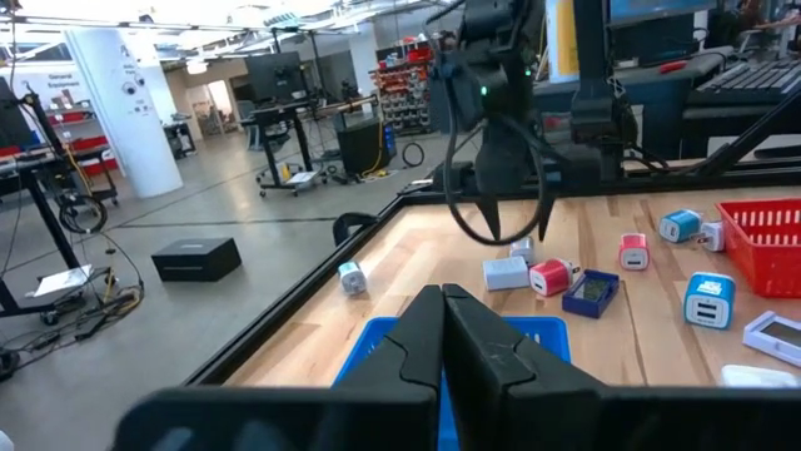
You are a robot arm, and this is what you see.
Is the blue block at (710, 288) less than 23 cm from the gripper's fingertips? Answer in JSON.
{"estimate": false}
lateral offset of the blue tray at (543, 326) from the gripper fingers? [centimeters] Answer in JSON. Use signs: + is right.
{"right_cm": 9.1}
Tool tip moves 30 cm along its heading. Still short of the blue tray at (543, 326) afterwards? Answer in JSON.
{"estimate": false}
